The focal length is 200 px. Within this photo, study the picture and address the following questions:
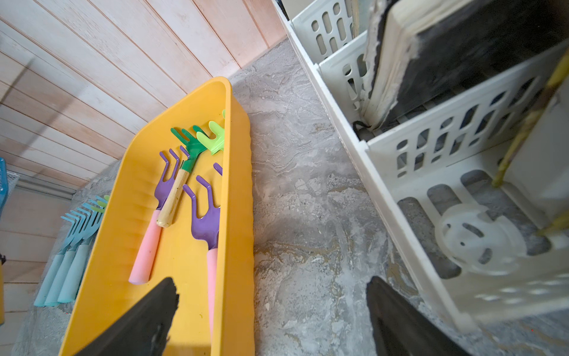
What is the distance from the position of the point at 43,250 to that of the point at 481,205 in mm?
971

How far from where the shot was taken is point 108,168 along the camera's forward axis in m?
0.582

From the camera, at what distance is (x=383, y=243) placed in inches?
6.71

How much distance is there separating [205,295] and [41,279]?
2.230 feet

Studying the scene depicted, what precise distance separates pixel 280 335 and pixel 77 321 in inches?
9.92

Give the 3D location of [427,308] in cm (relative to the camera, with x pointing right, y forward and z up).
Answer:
(11.0, 14.2, -8.9)

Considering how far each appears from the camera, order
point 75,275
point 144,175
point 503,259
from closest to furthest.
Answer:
point 503,259
point 144,175
point 75,275

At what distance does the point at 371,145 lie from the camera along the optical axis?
0.116 metres

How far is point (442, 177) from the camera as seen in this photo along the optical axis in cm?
15.9

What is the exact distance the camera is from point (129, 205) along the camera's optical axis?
327mm

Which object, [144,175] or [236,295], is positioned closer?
[236,295]

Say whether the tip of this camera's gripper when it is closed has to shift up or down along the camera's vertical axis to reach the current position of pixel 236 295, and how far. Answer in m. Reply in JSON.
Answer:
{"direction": "down", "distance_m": 0.042}

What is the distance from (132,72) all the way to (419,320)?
1.836ft

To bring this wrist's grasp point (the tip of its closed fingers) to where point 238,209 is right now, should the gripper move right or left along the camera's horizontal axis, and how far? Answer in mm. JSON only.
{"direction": "left", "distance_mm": 37}

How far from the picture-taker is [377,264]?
167 millimetres

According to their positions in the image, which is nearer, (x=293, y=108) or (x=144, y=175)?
(x=293, y=108)

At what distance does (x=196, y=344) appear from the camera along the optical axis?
0.732 feet

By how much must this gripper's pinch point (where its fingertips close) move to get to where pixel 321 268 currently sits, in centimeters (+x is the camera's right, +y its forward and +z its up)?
(4.4, 9.3, -3.1)

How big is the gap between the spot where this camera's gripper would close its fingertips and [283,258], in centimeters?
12.0

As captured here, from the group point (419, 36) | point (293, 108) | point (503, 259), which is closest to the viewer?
point (419, 36)

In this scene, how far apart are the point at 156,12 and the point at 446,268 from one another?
0.510m

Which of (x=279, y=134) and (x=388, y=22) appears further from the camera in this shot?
(x=279, y=134)

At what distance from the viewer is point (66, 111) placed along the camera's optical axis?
47.1 centimetres

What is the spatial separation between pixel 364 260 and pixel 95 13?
1.744 feet

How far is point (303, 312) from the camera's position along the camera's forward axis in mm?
183

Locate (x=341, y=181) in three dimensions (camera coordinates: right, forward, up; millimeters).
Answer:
(71, 210, -5)

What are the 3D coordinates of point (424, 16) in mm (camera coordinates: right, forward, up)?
(53, 70, 52)
